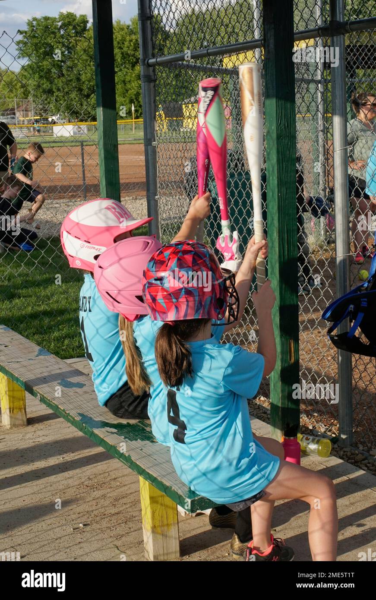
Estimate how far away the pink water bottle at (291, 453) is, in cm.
311.9
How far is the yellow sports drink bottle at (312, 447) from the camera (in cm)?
341.4
